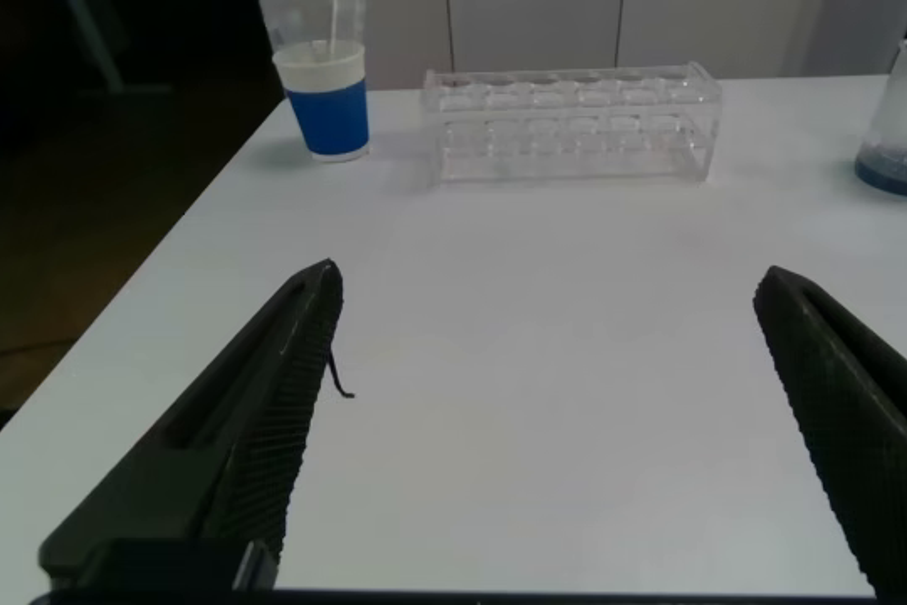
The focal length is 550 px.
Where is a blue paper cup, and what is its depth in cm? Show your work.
Location: (318, 66)
Edge pixels: (317, 41), (324, 160)
Span in the image = √((324 − 317)² + (160 − 41)²) = 119 px
Actual span ≈ 10.0 cm
Distance from the camera = focal length × actual span ÷ span in the image = 550 × 10.0 ÷ 119 = 46.2 cm
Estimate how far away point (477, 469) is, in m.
0.255
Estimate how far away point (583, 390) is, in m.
0.290
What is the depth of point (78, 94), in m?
2.868
